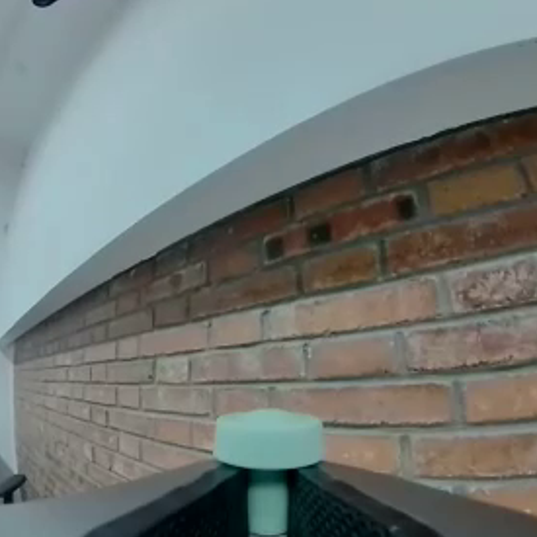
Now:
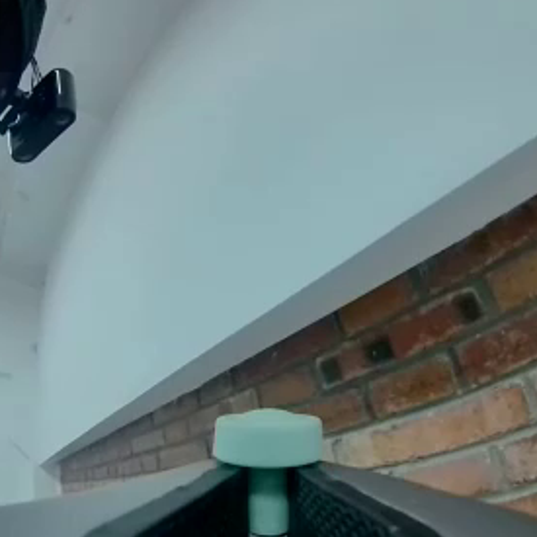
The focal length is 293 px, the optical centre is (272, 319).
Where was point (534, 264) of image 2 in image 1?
[473, 182]
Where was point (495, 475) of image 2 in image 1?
[395, 358]
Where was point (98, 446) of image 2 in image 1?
[54, 322]
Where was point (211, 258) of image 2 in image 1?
[188, 124]
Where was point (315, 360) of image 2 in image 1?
[263, 238]
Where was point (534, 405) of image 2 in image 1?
[443, 301]
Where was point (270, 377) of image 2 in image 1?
[221, 252]
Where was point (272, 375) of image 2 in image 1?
[223, 250]
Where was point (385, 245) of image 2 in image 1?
[333, 119]
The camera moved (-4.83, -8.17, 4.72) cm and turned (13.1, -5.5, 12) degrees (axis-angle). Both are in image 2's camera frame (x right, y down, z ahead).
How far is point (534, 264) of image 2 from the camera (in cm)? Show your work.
Match in image 1: (473, 182)
Lens distortion: too large to triangulate
Depth by eye: about 24.9 cm
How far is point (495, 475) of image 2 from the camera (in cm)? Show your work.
Match in image 1: (395, 358)
Lens distortion: too large to triangulate
Depth by eye: about 24.5 cm
